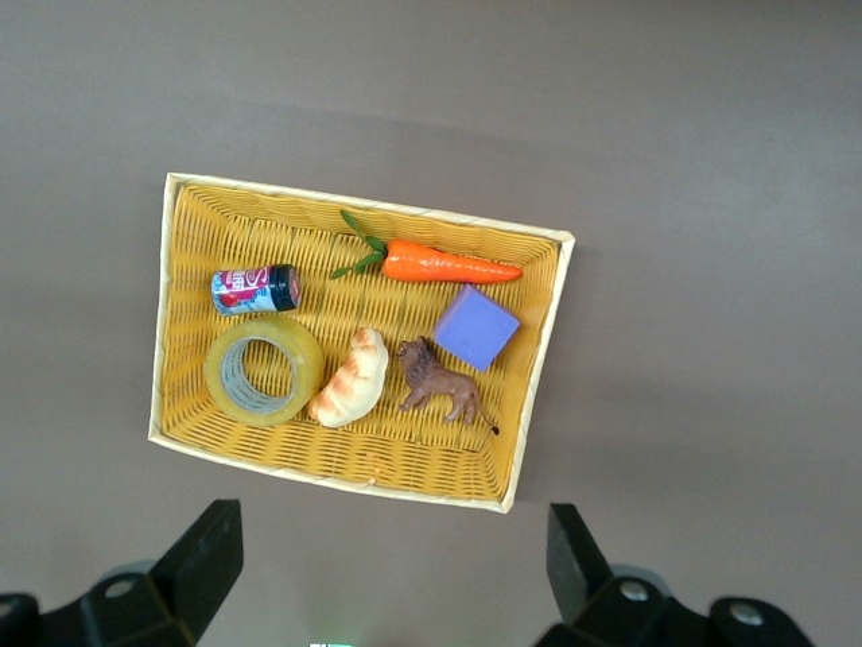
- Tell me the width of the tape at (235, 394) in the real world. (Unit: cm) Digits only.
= 12.0
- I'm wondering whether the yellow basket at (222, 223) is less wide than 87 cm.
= Yes
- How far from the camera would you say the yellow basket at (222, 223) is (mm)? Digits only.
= 553
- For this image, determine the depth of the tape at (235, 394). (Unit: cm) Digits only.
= 55.0
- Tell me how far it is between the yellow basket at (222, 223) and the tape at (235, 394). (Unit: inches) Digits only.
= 7.2
